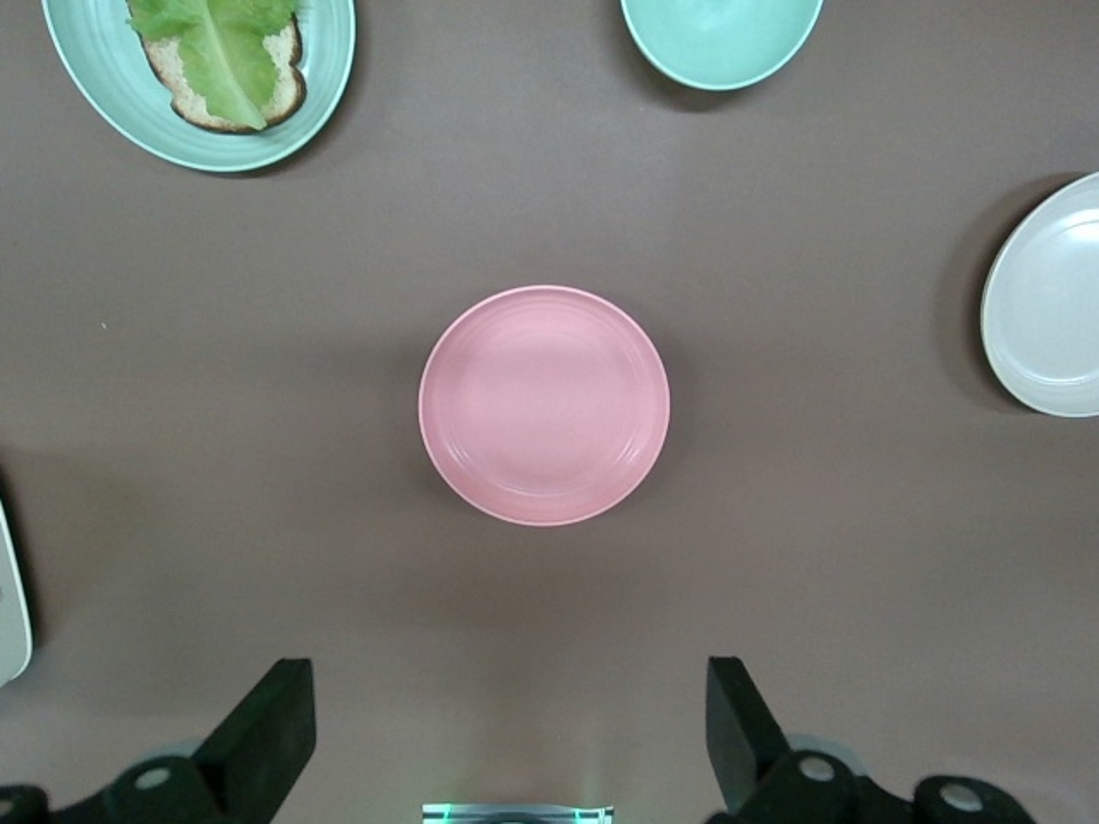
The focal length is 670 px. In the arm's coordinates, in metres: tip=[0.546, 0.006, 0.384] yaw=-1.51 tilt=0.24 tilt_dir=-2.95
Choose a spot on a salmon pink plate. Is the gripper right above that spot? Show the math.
Salmon pink plate: pixel (545, 405)
Spot straight below the gripper: (524, 342)
Offset right in the image: about 0.015 m
Offset up in the image: about -0.054 m
Image right, in the arm's axes = (cos(yaw), sin(yaw)) = (cos(-1.51), sin(-1.51)) = (0.061, -0.998)
Image up, in the arm's axes = (-sin(yaw), cos(yaw)) = (0.998, 0.061)
Move = offset right * image right + offset up * image up = 0.015 * (0.061, -0.998) + (-0.054) * (0.998, 0.061) = (-0.053, -0.018) m
Target = tip + move = (0.546, 0.006) + (-0.053, -0.018) = (0.493, -0.012) m
Length of the move = sqrt((-0.053)^2 + (-0.018)^2) = 0.056 m
Lined up (within 0.02 m)? 0.056 >= 0.02, so no
